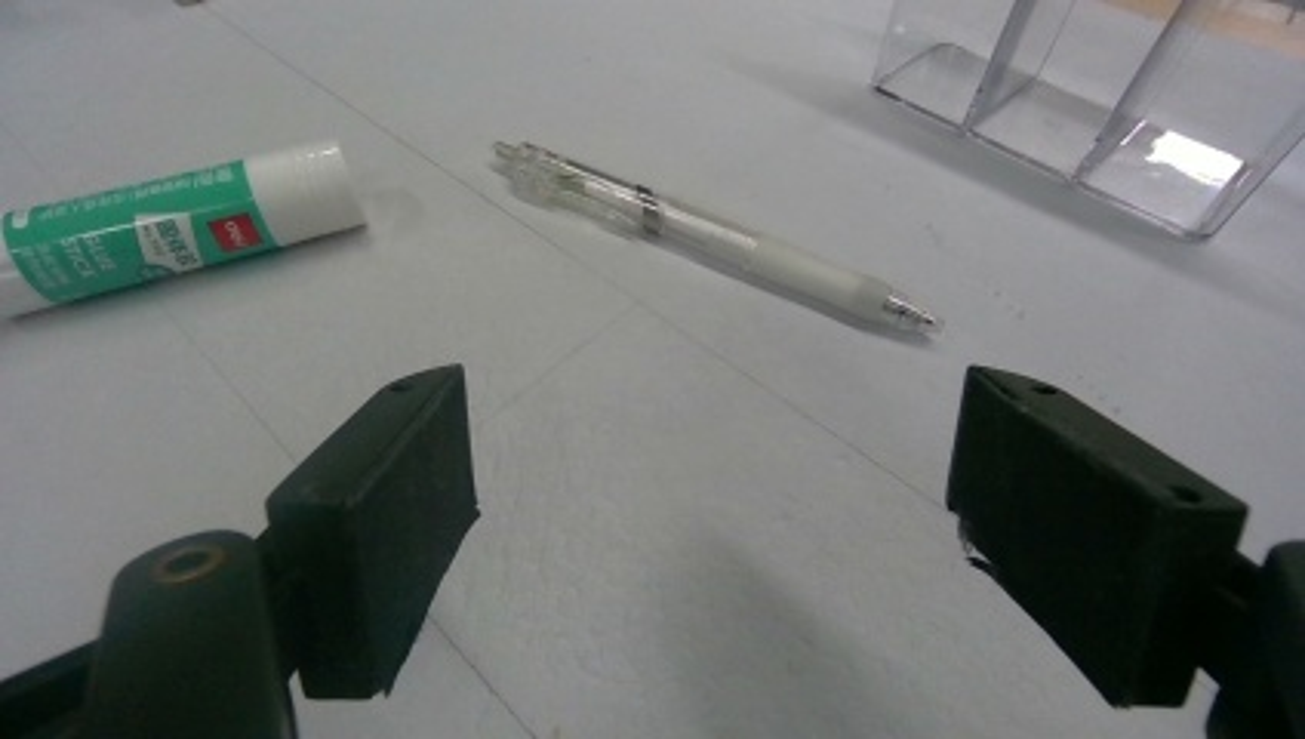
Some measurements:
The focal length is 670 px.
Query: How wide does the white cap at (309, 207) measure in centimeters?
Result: Around 2.4cm, I'd say.
